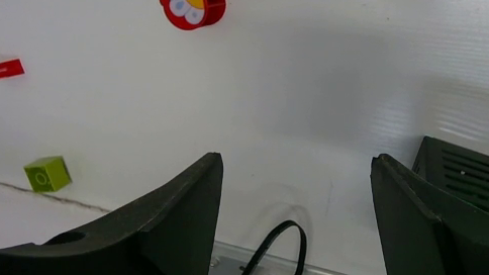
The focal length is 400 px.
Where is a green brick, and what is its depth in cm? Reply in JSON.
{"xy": [47, 174], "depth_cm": 41.0}
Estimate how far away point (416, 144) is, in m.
0.316
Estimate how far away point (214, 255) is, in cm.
40.1
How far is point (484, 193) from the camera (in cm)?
24.4
